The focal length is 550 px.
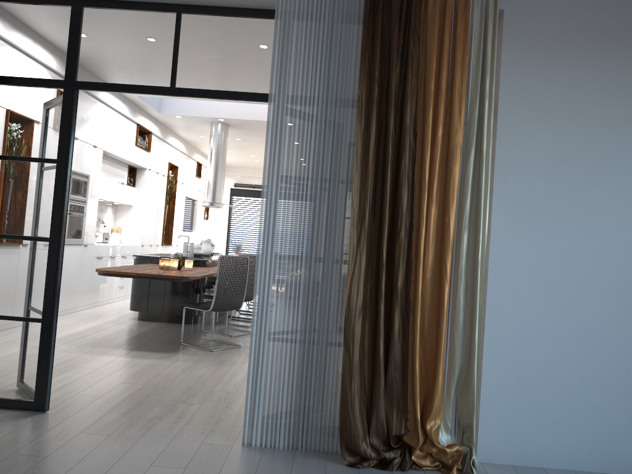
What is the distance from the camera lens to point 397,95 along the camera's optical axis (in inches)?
127

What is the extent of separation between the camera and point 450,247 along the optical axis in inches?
123

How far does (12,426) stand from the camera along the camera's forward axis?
321 cm

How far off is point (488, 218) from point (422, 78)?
935 mm

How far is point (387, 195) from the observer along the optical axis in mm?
3114

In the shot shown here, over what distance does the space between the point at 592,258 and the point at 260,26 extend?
2517 millimetres

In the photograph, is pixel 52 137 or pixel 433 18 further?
pixel 52 137

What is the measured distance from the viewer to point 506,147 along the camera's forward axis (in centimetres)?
327

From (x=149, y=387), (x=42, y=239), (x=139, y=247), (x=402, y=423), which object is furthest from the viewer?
(x=139, y=247)

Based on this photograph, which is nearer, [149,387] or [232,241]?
[149,387]

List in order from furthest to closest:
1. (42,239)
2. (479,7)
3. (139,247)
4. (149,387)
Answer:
(139,247) > (149,387) > (42,239) > (479,7)

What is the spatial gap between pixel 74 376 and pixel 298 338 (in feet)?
7.42

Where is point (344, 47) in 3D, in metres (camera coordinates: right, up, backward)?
(0.17, 1.06, -3.30)

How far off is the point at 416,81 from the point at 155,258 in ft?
16.8

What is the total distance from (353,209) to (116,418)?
79.6 inches

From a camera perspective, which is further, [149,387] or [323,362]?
[149,387]

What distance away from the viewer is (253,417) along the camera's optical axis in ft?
10.5

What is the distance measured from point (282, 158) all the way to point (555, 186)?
163cm

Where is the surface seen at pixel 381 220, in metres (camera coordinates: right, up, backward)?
(0.37, 0.02, -3.14)

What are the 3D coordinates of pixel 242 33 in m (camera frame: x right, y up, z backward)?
(-0.48, 1.24, -3.58)

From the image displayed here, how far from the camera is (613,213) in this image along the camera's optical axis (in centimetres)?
324

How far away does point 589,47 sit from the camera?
3.29 metres

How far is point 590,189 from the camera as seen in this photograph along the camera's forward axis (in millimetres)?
3250
